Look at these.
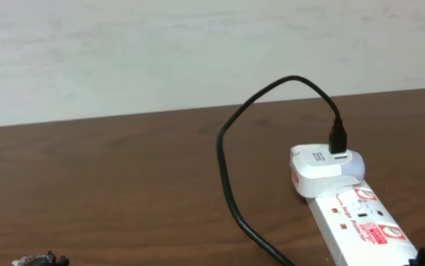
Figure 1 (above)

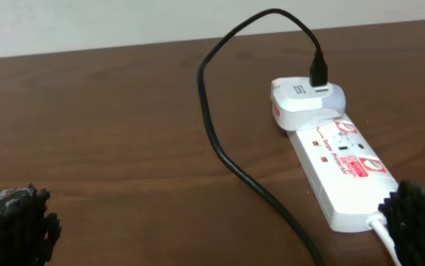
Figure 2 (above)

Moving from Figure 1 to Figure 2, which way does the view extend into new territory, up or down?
down
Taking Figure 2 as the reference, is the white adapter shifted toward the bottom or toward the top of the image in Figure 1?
toward the bottom
